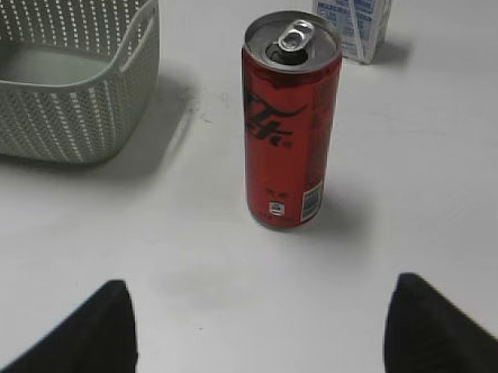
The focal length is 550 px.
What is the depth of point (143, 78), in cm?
41.5
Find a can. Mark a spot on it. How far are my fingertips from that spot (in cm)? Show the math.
Where the fingertips would meet: pixel (263, 323), depth ≈ 12.1 cm
Can: pixel (292, 47), depth ≈ 29.1 cm
Forward = object depth − fingertip depth = 29.1 − 12.1 = 17.0 cm
Right of the fingertips ≈ 1.4 cm
Down from the fingertips ≈ -11.0 cm
Total distance = √(forward² + right² + down²) = √(17.0² + 1.4² + (-11.0)²) = 20.3 cm
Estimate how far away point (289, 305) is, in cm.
35.6
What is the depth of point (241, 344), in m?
0.340
